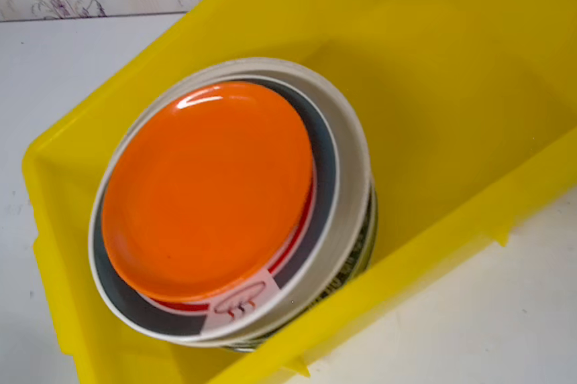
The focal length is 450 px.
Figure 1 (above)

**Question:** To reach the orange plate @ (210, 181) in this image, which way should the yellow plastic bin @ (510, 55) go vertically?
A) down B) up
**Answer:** A) down

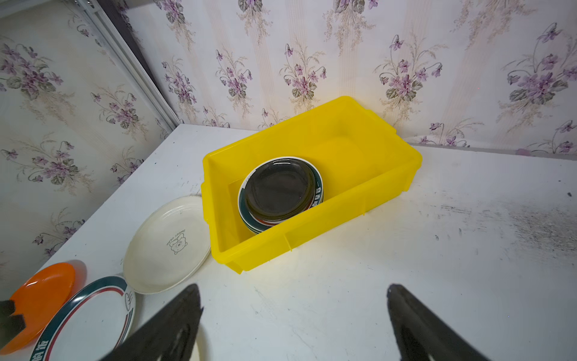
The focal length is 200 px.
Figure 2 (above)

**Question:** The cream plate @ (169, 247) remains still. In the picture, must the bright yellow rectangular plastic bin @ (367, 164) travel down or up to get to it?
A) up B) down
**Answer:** B) down

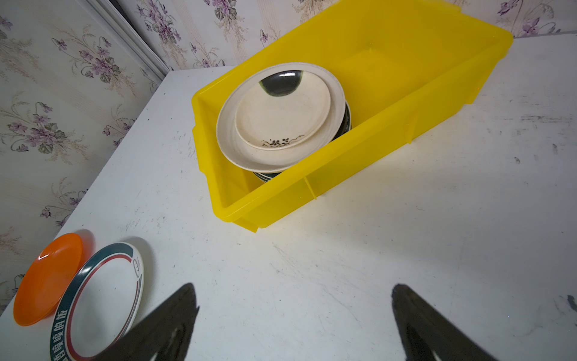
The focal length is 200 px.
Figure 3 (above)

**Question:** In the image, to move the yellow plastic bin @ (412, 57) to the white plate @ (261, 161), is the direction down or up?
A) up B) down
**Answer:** B) down

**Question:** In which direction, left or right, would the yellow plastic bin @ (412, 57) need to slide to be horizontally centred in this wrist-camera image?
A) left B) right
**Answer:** A) left

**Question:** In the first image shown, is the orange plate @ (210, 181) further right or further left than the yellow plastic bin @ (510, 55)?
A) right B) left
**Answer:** B) left

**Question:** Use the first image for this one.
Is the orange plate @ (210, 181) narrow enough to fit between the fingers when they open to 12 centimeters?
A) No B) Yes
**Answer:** A) No

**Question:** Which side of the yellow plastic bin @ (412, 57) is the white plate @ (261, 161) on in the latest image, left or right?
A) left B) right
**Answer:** A) left

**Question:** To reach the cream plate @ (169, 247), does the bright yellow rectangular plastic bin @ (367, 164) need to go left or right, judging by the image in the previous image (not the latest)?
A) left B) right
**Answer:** A) left

